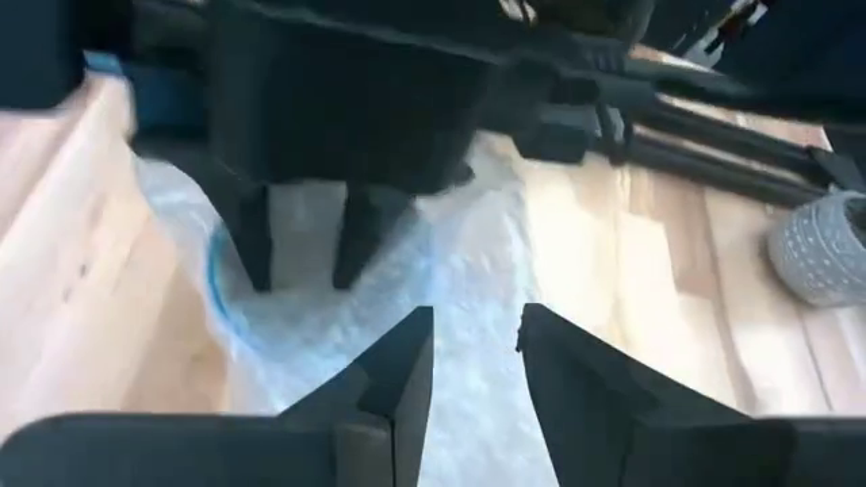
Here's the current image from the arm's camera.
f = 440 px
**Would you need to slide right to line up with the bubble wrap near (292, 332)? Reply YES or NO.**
NO

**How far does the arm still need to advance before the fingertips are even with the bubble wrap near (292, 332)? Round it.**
approximately 9 centimetres

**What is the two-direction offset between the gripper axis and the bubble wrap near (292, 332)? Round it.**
left: 8 centimetres, down: 6 centimetres

